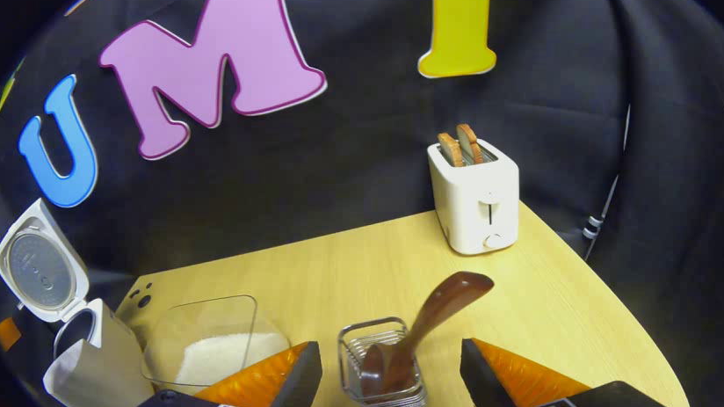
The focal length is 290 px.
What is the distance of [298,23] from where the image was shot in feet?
1.110

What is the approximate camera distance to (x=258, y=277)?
0.559 m

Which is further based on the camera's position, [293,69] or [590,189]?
[590,189]

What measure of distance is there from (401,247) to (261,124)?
367 mm

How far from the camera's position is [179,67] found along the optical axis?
0.326m

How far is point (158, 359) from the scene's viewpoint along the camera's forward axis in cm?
30.3

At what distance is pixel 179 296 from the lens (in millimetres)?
549

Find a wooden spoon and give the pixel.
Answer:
(422, 324)

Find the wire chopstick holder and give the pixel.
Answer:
[382,368]

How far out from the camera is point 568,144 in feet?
1.696

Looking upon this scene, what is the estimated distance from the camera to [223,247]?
0.624m

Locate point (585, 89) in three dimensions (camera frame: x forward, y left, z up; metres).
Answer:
(0.431, -0.483, 0.306)

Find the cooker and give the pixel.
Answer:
(88, 364)

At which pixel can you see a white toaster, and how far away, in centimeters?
(474, 192), 40.8 centimeters

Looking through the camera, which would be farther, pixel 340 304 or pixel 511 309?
pixel 340 304

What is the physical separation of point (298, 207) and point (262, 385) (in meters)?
0.509

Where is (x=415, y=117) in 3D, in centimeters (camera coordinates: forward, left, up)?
(50.5, -9.7, 18.6)

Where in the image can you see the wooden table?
(561, 324)

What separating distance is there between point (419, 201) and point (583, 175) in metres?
0.432

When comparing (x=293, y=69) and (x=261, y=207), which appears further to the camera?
(x=261, y=207)

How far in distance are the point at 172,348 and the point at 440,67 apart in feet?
2.358

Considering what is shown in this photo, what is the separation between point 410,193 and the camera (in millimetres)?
613
